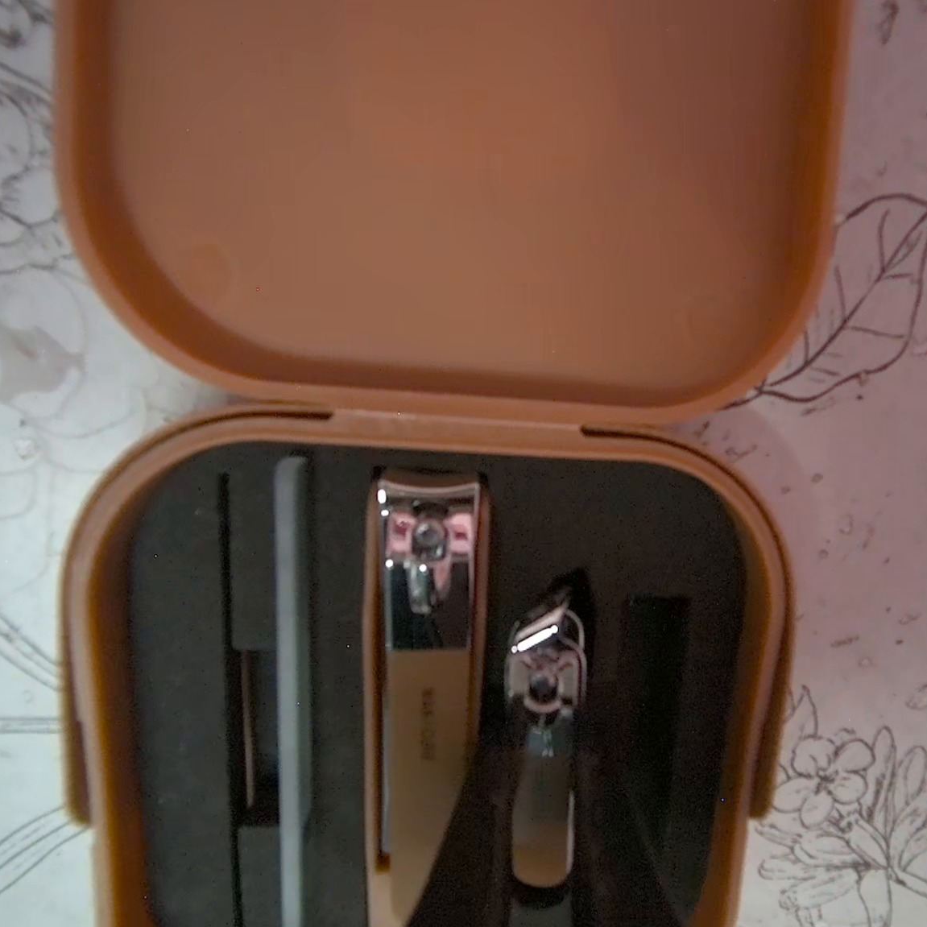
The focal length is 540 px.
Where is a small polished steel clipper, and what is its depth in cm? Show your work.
Position in the image: (544, 663)
Edges: (545, 598), (545, 887)
Span in pixels = 887 - 598 = 289 px
Physical span ≈ 4.6 cm
Depth = focal length × physical span / span in pixels = 540 × 4.6 / 289 = 8.6 cm
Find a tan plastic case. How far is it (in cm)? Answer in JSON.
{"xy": [453, 209], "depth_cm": 8.9}
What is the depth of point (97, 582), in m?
0.077
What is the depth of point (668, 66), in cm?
8.9
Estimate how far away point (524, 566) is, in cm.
8.8
